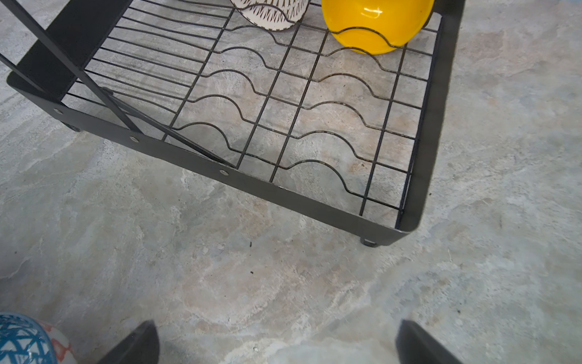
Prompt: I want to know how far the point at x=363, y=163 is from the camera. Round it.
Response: 0.27 m

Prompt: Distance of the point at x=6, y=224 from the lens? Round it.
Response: 0.26 m

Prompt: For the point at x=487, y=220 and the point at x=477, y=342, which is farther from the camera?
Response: the point at x=487, y=220

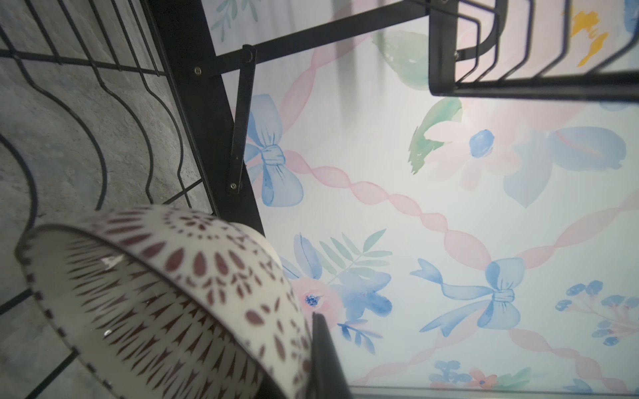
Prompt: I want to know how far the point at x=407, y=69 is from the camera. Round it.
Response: 0.24 m

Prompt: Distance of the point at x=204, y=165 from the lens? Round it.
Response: 0.22 m

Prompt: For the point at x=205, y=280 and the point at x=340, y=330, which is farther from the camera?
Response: the point at x=340, y=330

